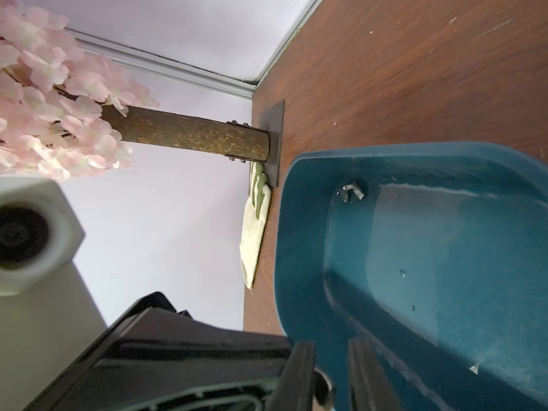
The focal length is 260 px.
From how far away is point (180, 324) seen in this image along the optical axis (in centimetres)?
11.4

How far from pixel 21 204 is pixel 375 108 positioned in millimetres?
238

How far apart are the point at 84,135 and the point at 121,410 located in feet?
1.271

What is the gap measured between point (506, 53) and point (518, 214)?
0.088 m

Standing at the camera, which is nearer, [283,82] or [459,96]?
[459,96]

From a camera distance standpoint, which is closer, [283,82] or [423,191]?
[423,191]

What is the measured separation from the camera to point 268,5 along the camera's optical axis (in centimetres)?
43.7

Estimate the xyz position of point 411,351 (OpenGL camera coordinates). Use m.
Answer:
(0.103, -0.102, -0.174)

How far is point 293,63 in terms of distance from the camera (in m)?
0.425

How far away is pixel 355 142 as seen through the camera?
259 mm

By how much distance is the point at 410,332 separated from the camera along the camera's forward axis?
0.578ft

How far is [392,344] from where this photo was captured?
19.3 cm

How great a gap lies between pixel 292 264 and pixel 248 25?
0.432m

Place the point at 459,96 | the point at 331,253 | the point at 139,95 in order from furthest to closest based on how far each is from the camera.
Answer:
the point at 139,95, the point at 331,253, the point at 459,96

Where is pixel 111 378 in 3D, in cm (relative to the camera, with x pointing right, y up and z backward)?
(-5.2, -5.4, -9.5)

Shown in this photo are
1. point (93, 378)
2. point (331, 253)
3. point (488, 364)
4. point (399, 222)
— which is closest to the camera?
point (93, 378)

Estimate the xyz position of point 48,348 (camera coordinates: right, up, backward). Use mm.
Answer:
(-79, -48, -107)

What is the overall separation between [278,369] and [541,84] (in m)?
0.176

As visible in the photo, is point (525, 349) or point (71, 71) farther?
point (71, 71)

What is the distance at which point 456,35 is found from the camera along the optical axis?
15.7cm

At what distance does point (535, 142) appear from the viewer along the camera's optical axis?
0.112m

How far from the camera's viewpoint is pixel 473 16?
14.7 cm

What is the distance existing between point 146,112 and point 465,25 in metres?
0.435
